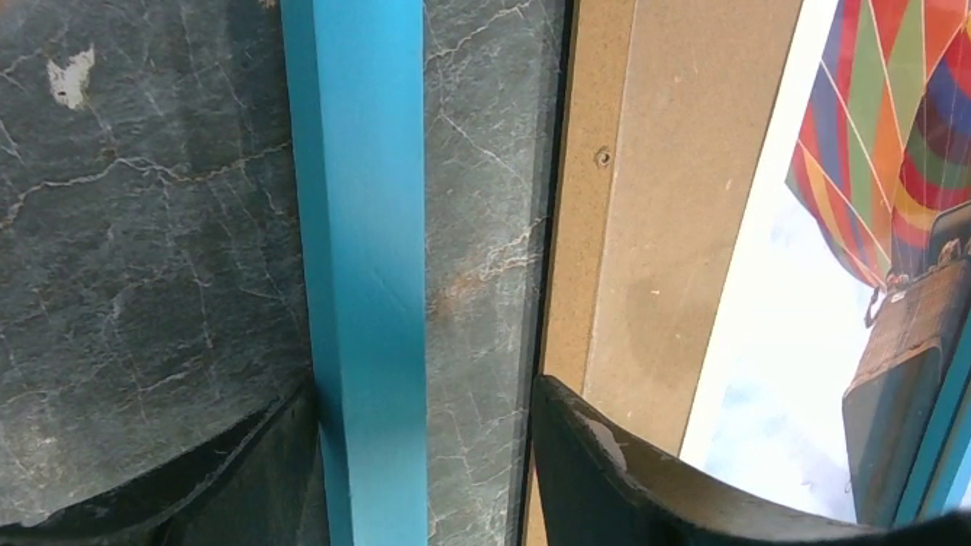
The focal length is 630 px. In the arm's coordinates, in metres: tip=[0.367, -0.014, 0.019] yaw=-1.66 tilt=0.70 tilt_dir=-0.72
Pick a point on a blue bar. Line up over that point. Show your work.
Blue bar: pixel (351, 3)
Spot straight below the gripper: (419, 390)
Error right in the image ≈ -0.015 m
Error up in the image ≈ 0.082 m
Image right, in the arm's axes = (cos(yaw), sin(yaw)) = (cos(-1.66), sin(-1.66)) = (-0.089, -0.996)
Image up, in the arm's axes = (-sin(yaw), cos(yaw)) = (0.996, -0.089)
Move = error right · image right + error up · image up = -0.015 · (-0.089, -0.996) + 0.082 · (0.996, -0.089) = (0.083, 0.008) m
Target = tip + move = (0.367, -0.014) + (0.083, 0.008) = (0.450, -0.006) m
Length of the move = √(0.083² + 0.008²) = 0.083 m
Lined up to begin with (within 0.02 m)? 0.083 ≥ 0.02, so no
